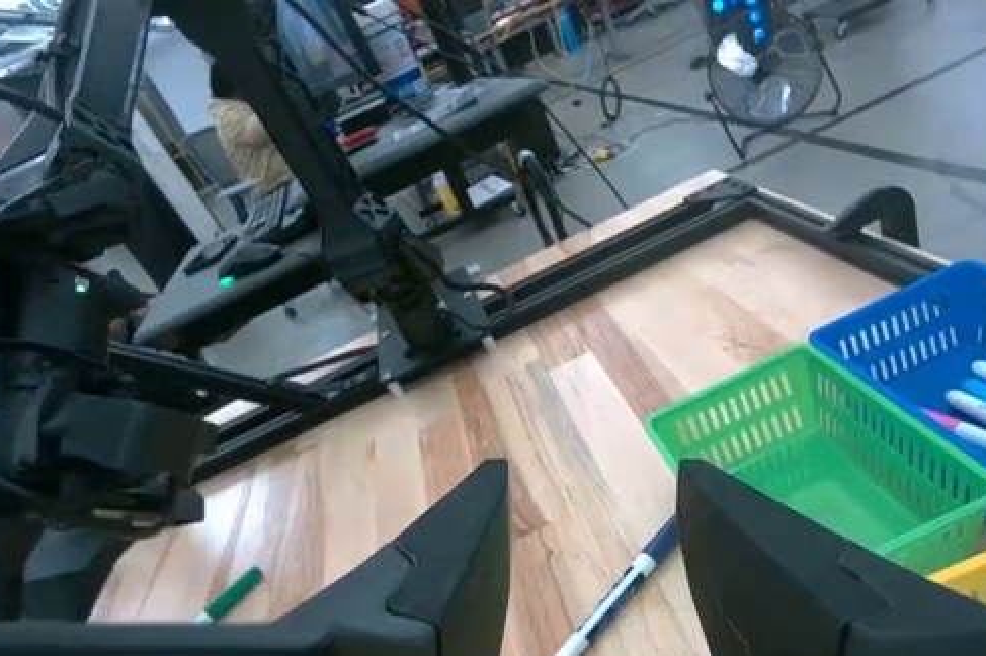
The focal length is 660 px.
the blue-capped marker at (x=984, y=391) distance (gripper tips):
366 millimeters
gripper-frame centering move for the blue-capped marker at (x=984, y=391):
251 millimeters to the right, 89 millimeters down
